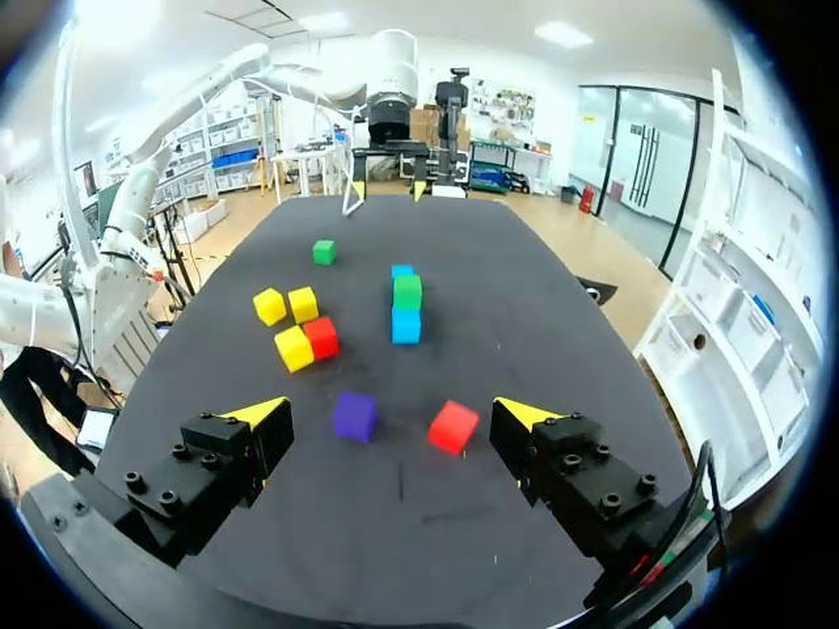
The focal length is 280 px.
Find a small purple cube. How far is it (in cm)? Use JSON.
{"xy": [354, 416], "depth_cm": 20.6}
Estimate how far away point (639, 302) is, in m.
1.726
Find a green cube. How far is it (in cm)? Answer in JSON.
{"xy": [407, 285], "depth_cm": 30.7}
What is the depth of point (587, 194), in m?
3.395
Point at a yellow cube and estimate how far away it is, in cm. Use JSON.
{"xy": [292, 343], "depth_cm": 26.6}
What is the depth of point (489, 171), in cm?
360.7
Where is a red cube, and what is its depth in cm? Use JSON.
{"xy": [455, 422], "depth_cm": 20.3}
